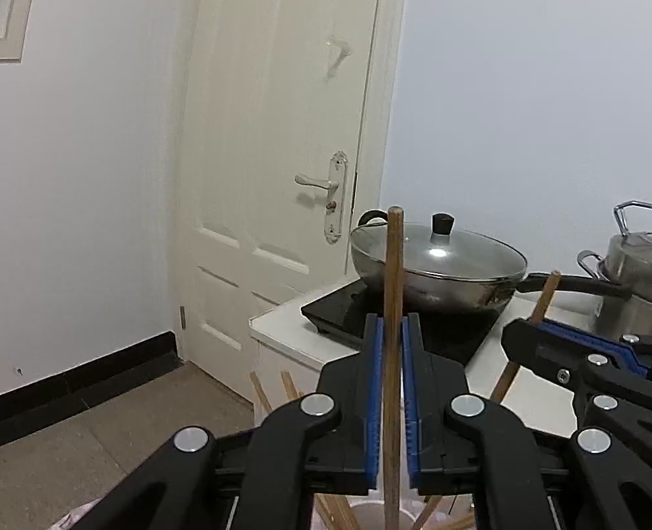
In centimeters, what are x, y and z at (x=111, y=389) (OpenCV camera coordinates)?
(-93.5, 54.6, 153.2)

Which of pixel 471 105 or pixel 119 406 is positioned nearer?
pixel 471 105

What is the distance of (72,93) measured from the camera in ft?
3.827

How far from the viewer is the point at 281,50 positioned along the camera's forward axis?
1.126 metres

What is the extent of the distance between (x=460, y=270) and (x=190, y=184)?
1185 millimetres

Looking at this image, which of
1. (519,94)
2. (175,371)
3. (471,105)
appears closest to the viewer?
(519,94)

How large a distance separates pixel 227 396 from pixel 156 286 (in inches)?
22.12

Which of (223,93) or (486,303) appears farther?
(223,93)

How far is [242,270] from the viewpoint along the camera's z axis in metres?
1.433

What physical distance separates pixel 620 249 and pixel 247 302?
1214 mm

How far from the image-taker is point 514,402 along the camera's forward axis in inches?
19.99

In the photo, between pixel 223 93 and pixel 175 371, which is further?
pixel 175 371

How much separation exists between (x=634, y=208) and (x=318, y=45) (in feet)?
3.037

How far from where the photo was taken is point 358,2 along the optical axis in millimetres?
934

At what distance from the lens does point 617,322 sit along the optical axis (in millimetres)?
494

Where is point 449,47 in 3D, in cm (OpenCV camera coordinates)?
(27.8, -50.8, 82.9)

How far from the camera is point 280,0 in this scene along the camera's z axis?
42.96 inches

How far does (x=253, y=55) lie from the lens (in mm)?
1200

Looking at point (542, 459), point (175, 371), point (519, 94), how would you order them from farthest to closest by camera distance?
point (175, 371), point (519, 94), point (542, 459)

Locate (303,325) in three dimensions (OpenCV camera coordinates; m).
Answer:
(-0.040, 0.104, 0.698)

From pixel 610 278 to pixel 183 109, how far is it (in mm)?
1514

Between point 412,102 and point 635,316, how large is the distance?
2.306 feet

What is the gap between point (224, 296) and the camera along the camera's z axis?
60.47 inches
